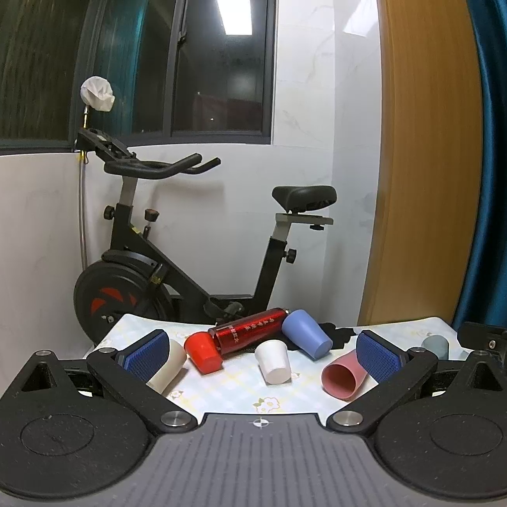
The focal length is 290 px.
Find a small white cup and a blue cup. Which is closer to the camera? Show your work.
Small white cup: pixel (275, 361), depth ≈ 48.3 cm
Blue cup: pixel (306, 338), depth ≈ 56.5 cm
Comparison: 48.3 < 56.5
Closer to the camera: small white cup
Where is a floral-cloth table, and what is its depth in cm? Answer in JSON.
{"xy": [228, 394], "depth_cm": 45.8}
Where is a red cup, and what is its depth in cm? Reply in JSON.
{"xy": [203, 353], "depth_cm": 49.9}
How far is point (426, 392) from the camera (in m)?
0.083
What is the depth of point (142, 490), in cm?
3.6
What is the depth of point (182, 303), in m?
1.061
